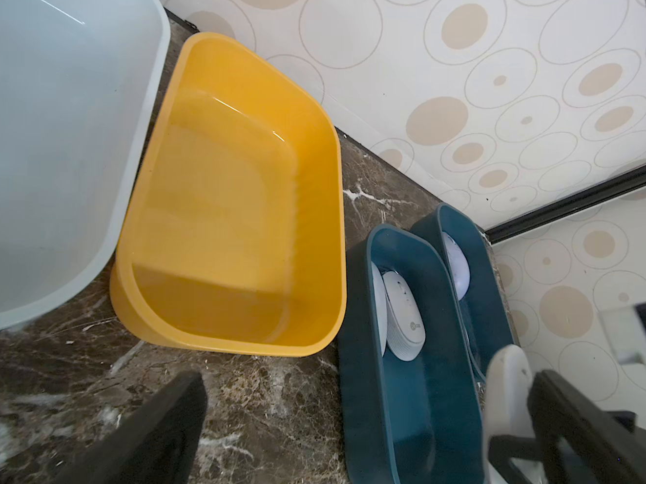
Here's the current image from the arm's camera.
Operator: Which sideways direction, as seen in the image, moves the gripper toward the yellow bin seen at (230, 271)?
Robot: left
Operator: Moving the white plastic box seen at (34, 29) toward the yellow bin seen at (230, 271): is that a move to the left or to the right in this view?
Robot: right
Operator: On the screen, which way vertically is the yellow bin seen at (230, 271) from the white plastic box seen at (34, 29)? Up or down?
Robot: down
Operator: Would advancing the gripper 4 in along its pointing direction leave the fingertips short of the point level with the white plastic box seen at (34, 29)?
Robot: yes
